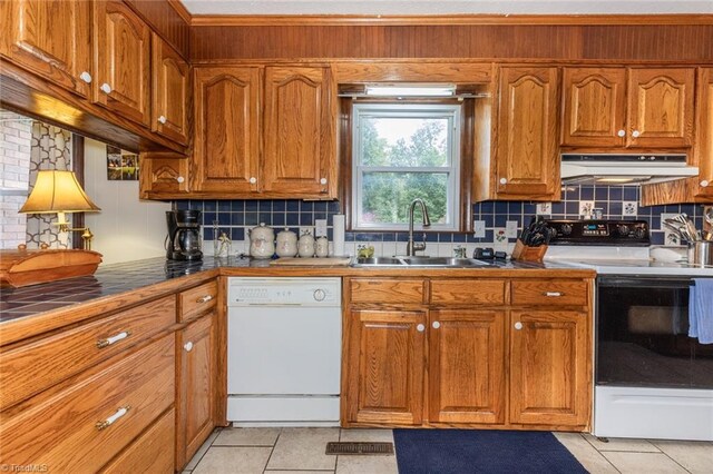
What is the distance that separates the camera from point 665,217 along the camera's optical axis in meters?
2.67

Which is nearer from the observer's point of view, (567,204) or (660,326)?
(660,326)

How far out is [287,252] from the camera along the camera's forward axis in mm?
2613

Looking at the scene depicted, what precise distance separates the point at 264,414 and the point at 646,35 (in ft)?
10.1

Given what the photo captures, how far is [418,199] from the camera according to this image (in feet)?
8.39

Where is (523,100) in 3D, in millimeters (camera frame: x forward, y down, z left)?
(2314, -804, -982)

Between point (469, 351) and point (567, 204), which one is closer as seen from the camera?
point (469, 351)

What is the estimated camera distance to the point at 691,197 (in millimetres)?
2350

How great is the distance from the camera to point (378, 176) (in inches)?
110

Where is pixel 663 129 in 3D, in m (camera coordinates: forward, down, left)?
(2.31, -0.63, -1.81)

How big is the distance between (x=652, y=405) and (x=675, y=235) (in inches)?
48.9

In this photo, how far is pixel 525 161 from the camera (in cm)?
233

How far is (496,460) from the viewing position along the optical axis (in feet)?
6.13

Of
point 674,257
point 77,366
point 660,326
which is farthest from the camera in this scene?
point 674,257

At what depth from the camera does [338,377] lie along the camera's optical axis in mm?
2086

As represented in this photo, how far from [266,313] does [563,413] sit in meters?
1.64

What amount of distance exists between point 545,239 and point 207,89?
2284mm

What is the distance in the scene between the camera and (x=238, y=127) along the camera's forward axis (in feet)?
7.70

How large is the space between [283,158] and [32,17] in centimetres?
129

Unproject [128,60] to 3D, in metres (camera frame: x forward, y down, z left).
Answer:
(1.73, -0.78, 1.00)

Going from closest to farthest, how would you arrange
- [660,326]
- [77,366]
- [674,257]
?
[77,366]
[660,326]
[674,257]

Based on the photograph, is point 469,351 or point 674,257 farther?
point 674,257

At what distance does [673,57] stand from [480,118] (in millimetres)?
1129
